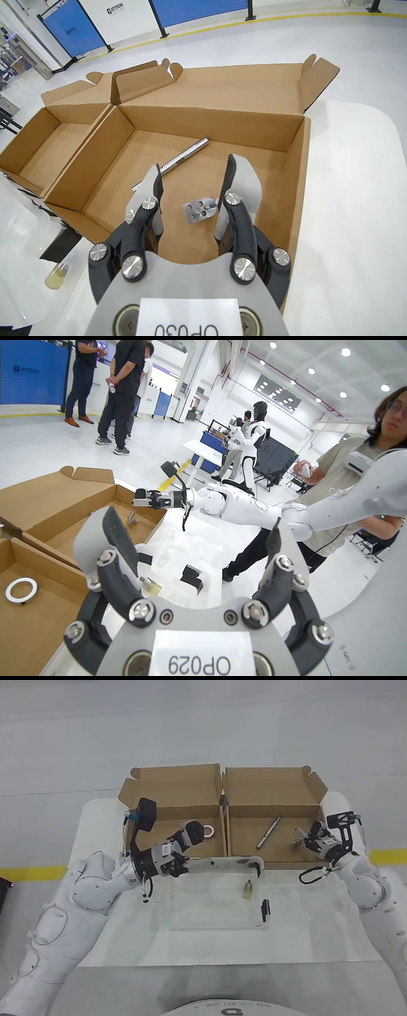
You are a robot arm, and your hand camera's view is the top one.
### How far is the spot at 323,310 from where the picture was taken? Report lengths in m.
0.132 metres

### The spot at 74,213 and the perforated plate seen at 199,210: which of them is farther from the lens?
the spot at 74,213

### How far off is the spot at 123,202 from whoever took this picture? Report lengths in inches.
10.4 inches

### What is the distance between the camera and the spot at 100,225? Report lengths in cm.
24.9 centimetres

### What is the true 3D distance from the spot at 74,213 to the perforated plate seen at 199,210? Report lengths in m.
0.215 metres

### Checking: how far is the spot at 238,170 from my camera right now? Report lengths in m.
0.101 metres

